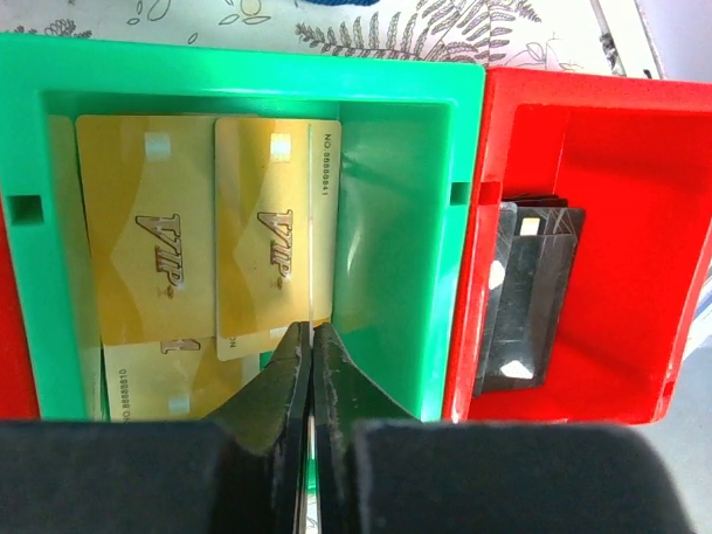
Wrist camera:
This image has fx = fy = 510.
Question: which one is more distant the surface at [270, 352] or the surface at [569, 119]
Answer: the surface at [569, 119]

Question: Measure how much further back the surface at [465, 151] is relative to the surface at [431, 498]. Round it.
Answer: 12 cm

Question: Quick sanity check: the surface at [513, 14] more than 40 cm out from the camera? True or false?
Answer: false

